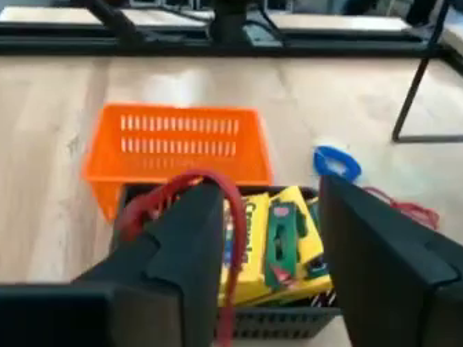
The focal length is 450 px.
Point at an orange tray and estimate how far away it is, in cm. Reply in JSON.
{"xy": [156, 141], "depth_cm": 45.2}
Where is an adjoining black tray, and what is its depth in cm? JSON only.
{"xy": [296, 321], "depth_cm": 28.2}
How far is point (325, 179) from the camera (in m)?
0.102
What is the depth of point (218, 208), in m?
0.085
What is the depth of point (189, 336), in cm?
6.3
